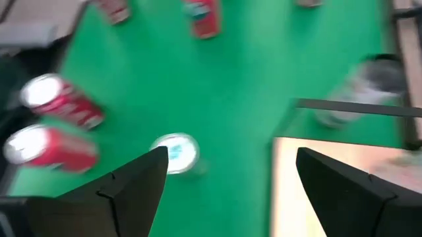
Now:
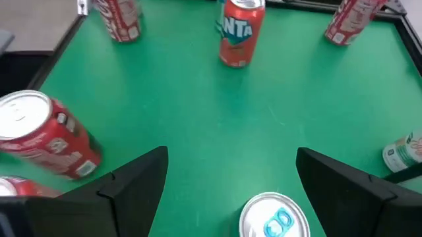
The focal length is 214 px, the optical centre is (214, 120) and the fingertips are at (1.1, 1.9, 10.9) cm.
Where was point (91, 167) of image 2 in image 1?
[97, 121]
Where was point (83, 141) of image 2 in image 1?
[87, 104]
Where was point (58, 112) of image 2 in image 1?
[66, 87]
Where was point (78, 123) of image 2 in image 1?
[84, 92]
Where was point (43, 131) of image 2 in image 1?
[58, 99]
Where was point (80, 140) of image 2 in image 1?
[84, 103]
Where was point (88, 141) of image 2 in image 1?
[91, 104]
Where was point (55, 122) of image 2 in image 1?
[64, 93]
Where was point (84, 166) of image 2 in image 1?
[91, 121]
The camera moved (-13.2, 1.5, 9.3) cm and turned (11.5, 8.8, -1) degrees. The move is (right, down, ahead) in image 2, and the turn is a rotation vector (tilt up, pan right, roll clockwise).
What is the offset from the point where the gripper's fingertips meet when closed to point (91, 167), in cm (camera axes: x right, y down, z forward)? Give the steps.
Match in image 1: (97, 121)
Lens distortion: small
With the camera's turn undone = (97, 121) rotated by (-11.5, -8.8, 1) degrees = (46, 164)
Parallax in x = 46 − 91 = -45 px
Pixels from centre = 46 − 214 = -168 px
Depth = (focal length × move right − pixels from centre × move ahead) ÷ parallax = (214 × (-13.2) − (-168) × 9.3) ÷ (-45) = (-2824.8 − (-1562.4)) ÷ (-45) = -1262.4 ÷ (-45) = 28.1 cm
Right of the camera ≈ -16.4 cm
Down from the camera ≈ 6.2 cm
Offset = (right, down, depth) − fingertips = (-16.4, 6.2, 28.1) − (1.1, 1.9, 10.9) = (-17.5, 4.3, 17.2) cm
Between the fingers? no
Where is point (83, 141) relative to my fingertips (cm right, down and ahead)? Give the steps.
Match in image 1: (87, 104)
Lens distortion: small
With the camera's turn undone = (87, 104) rotated by (-11.5, -8.8, 1) degrees = (37, 145)
Parallax in x = 37 − 83 = -46 px
Pixels from centre = 37 − 214 = -177 px
Depth = (focal length × move right − pixels from centre × move ahead) ÷ parallax = (214 × (-13.2) − (-177) × 9.3) ÷ (-46) = (-2824.8 − (-1646.1)) ÷ (-46) = -1178.7 ÷ (-46) = 25.6 cm
Right of the camera ≈ -15.8 cm
Down from the camera ≈ 2.5 cm
Offset = (right, down, depth) − fingertips = (-15.8, 2.5, 25.6) − (1.1, 1.9, 10.9) = (-16.9, 0.6, 14.7) cm
Between the fingers? no
